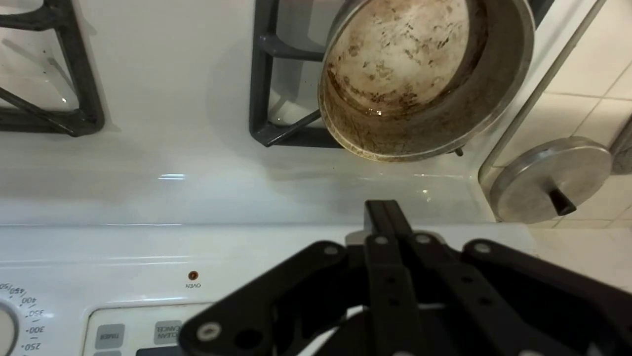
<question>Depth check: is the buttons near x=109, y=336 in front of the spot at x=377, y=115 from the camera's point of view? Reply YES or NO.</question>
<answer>YES.</answer>
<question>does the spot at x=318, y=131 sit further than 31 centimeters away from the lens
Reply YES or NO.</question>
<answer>YES.</answer>
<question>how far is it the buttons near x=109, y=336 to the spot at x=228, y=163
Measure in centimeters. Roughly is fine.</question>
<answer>Straight line: 20 centimeters.</answer>
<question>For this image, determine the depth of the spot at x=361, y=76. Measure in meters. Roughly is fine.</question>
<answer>The camera is 0.33 meters from the spot at x=361, y=76.</answer>
